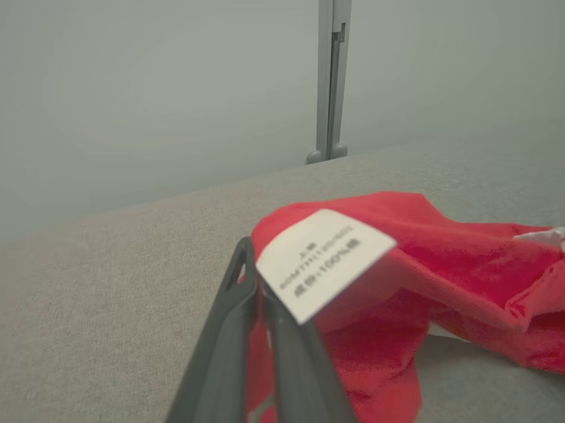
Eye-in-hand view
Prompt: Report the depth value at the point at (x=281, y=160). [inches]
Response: about 28.7 inches

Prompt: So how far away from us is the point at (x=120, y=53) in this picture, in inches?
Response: about 19.8 inches

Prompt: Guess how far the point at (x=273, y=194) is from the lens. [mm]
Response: about 370 millimetres

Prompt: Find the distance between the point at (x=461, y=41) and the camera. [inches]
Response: about 27.1 inches

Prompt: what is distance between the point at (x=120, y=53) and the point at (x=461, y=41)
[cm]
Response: about 73.3 centimetres

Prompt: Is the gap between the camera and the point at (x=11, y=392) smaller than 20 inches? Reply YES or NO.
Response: YES

